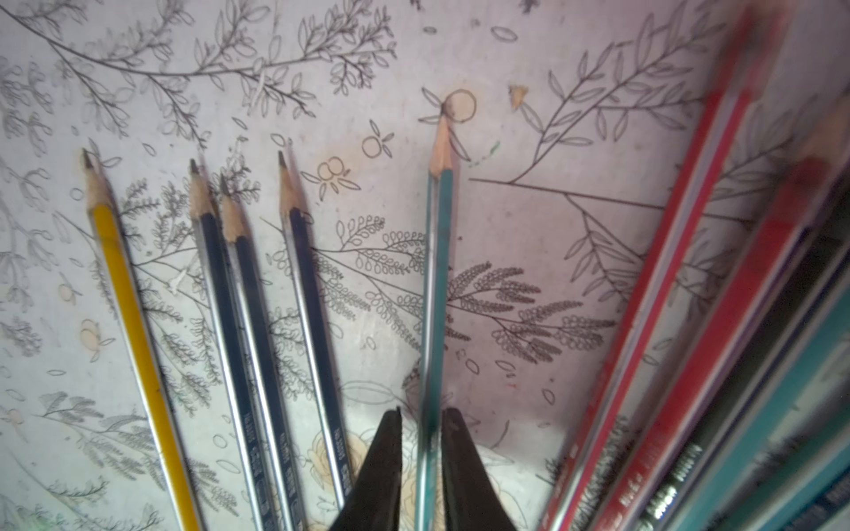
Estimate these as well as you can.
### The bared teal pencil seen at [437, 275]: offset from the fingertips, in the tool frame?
right: 4 mm, up: 44 mm, forward: 16 mm

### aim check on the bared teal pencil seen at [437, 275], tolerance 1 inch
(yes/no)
no

